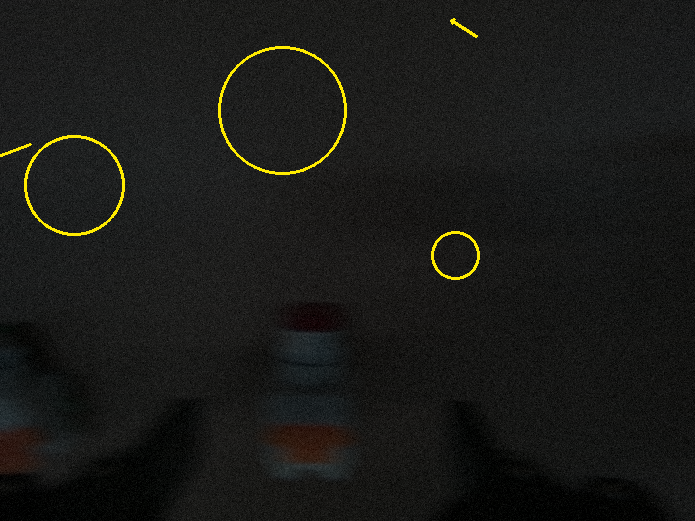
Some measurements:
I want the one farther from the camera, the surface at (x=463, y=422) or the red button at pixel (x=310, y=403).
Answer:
For the surface at (x=463, y=422) versus the red button at pixel (x=310, y=403), the deeper object is the red button at pixel (x=310, y=403).
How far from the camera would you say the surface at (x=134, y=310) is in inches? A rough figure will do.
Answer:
The camera sees the surface at (x=134, y=310) at a depth of 8 inches.
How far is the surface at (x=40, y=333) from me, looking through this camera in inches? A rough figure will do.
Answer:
The camera sees the surface at (x=40, y=333) at a depth of 8 inches.
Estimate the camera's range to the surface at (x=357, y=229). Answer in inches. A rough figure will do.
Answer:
The range from the camera to the surface at (x=357, y=229) is 8 inches.
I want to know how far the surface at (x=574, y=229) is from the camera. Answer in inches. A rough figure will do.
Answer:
The surface at (x=574, y=229) is at a depth of 8 inches.
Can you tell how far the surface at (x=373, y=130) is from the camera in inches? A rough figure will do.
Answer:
Relative to the camera, the surface at (x=373, y=130) sits at a depth of 7 inches.
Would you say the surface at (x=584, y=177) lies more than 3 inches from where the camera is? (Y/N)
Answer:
Y
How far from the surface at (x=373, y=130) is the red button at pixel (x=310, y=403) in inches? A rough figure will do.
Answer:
In the real scene, the red button at pixel (x=310, y=403) and the surface at (x=373, y=130) are separated by 5 inches, point to point.
